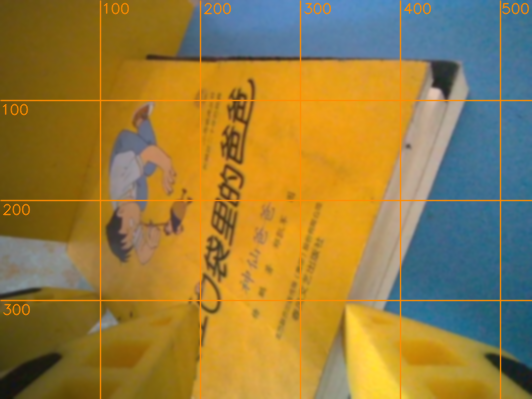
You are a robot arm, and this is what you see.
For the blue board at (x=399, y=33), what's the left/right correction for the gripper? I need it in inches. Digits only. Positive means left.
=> -2.2
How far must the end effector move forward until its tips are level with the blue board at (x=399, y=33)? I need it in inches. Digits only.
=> 3.5
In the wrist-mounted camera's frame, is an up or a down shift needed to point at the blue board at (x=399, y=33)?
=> up
